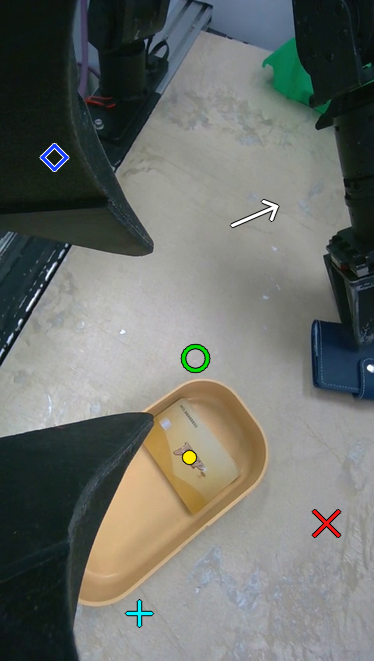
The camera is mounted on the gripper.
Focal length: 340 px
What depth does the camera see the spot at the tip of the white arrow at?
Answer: 0.442 m.
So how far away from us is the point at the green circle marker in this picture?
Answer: 0.350 m.
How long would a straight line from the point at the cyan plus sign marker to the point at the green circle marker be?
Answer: 0.219 m.
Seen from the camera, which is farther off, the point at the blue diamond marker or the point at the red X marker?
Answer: The point at the red X marker.
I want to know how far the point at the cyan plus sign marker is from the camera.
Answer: 0.264 m.
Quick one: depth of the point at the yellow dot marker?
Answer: 0.301 m.
